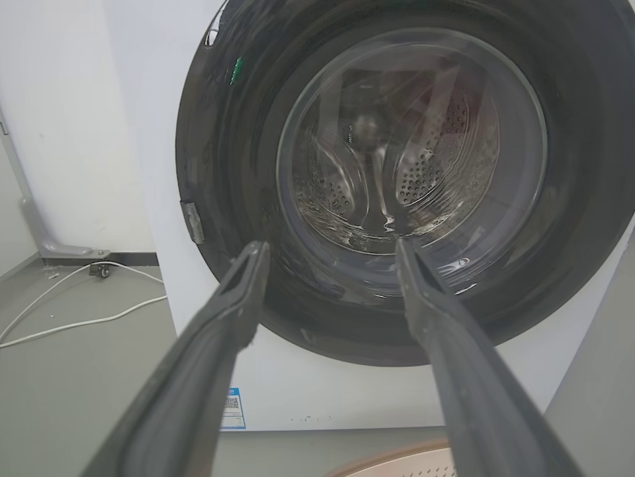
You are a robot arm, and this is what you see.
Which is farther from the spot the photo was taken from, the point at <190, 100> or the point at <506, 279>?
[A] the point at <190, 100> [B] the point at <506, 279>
[B] the point at <506, 279>
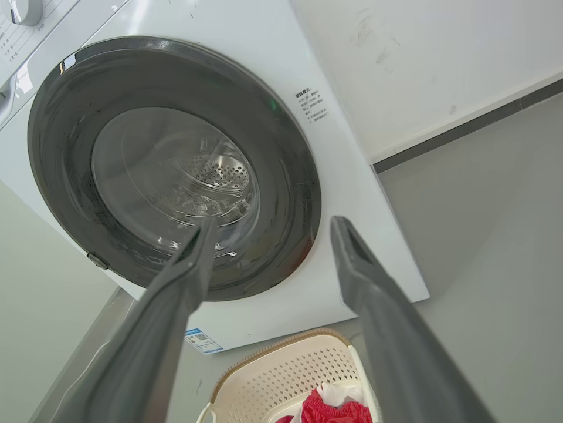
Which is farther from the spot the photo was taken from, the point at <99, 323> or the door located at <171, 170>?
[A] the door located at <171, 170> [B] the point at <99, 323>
[B] the point at <99, 323>
